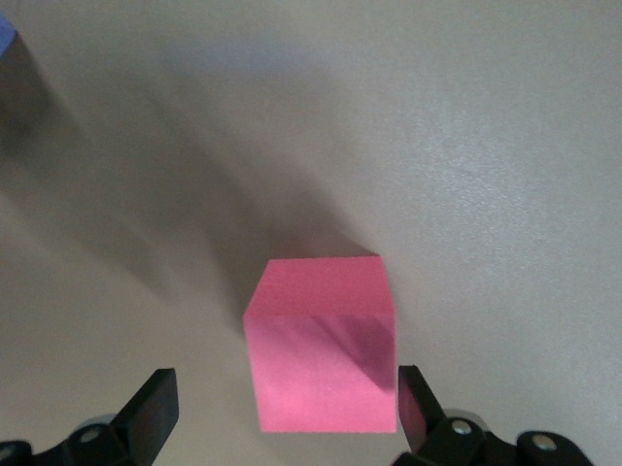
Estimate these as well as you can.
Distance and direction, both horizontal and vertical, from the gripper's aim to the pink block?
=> right 14 millimetres, up 30 millimetres
